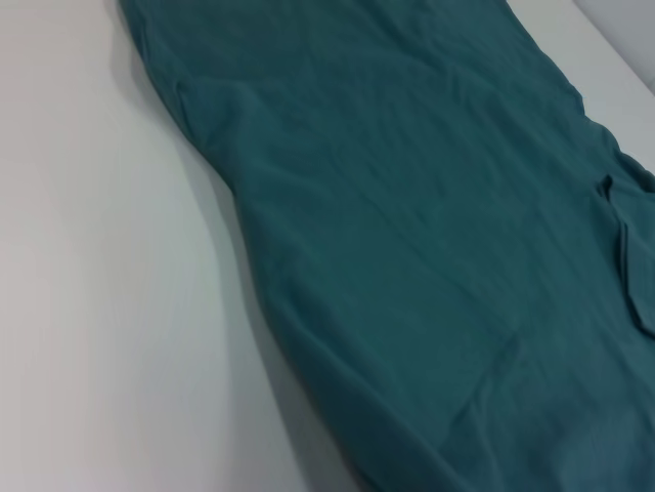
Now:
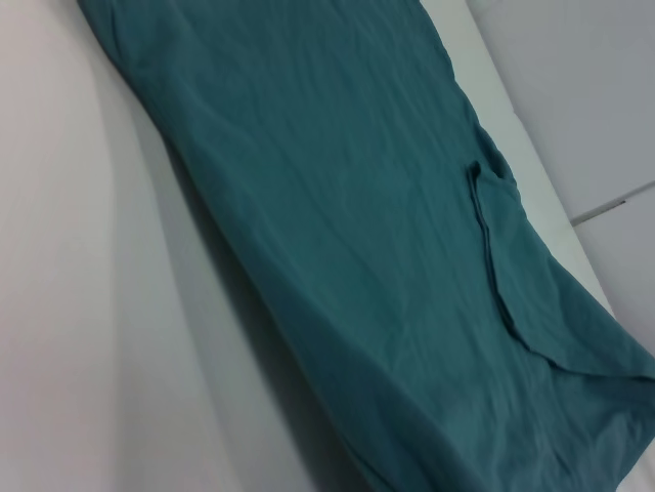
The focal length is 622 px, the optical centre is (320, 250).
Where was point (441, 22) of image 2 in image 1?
[621, 117]
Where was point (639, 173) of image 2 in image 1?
out of view
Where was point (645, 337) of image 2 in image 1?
out of view
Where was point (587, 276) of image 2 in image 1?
out of view
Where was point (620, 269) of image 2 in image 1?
out of view
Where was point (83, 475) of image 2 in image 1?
out of view
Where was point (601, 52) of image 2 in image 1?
out of view
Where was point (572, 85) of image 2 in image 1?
out of view
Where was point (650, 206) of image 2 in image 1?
out of view
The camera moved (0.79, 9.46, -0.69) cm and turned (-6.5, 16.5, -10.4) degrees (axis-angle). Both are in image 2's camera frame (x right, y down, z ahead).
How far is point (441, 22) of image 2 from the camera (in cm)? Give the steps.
Match in image 1: (621, 117)
Lens distortion: small
With the camera's turn undone = (621, 117) rotated by (6.5, -16.5, 10.4) degrees = (451, 95)
Parallax in y = 95 - 22 = 73 px
Pixels from centre = 95 - 250 = -155 px
Depth = (focal length * move down - pixels from centre * move ahead) / parallax = (622 * 9.46 - (-155) * (-0.69)) / 73 = (5884.12 - 106.95) / 73 = 5777.17 / 73 = 79.1 cm
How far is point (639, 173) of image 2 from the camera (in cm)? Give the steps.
Match in image 1: out of view, so can't triangulate
Estimated depth: about 87.4 cm
